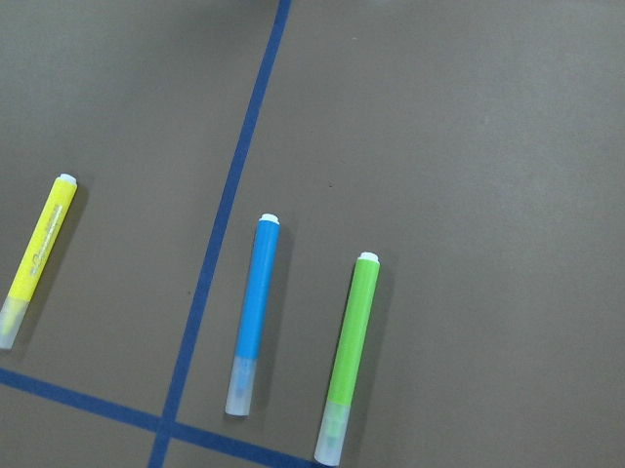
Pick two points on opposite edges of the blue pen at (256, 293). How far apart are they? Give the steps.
True span ≈ 13.5 cm
Edges: (236, 414), (270, 213)
Span in pixels = √((270 − 236)² + (414 − 213)²) = 204 px
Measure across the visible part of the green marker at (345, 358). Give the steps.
True span ≈ 1.5 cm
Edges: (336, 356), (359, 361)
Span in pixels = √((359 − 336)² + (361 − 356)²) = 24 px
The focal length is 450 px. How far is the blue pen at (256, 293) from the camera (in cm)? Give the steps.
Depth = focal length × true span ÷ span in pixels = 450 × 13.5 ÷ 204 = 29.8 cm
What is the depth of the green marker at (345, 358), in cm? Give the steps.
Depth = focal length × true span ÷ span in pixels = 450 × 1.5 ÷ 24 = 28.1 cm
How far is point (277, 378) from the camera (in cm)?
30.0
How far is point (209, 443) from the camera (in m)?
0.294
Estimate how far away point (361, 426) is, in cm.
28.6
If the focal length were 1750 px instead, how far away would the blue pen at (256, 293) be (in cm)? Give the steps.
Depth = focal length × true span ÷ span in pixels = 1750 × 13.5 ÷ 204 = 115.8 cm
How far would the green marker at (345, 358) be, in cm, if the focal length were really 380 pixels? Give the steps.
Depth = focal length × true span ÷ span in pixels = 380 × 1.5 ÷ 24 = 23.8 cm
